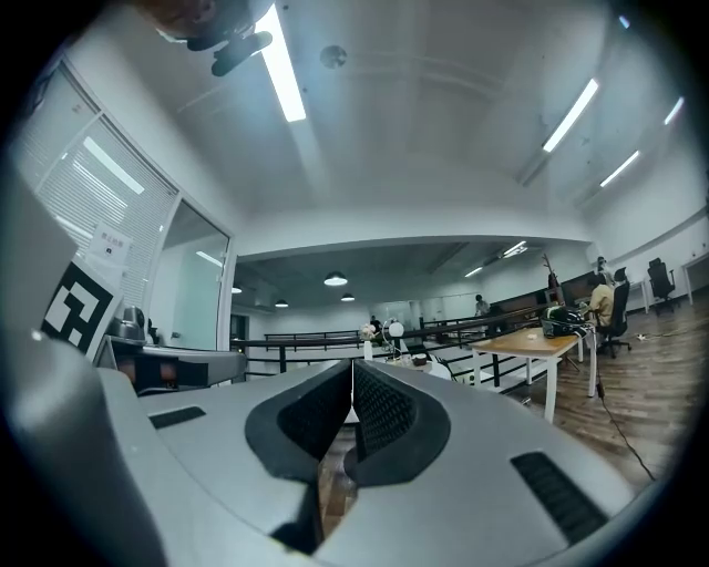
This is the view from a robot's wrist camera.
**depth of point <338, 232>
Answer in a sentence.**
As far as I can tell, point <338, 232> is 2.12 m from the camera.

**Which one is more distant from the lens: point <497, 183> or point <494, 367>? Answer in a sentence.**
Comparing point <497, 183> with point <494, 367>, the object at greater depth is point <497, 183>.

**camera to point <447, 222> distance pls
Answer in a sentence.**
Seen from the camera, point <447, 222> lies at a depth of 2.11 m.

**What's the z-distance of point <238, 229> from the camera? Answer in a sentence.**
The distance from the camera to point <238, 229> comes out to 2.12 m.

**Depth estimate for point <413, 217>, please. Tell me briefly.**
Along the camera's viewing axis, point <413, 217> is 2.15 m out.

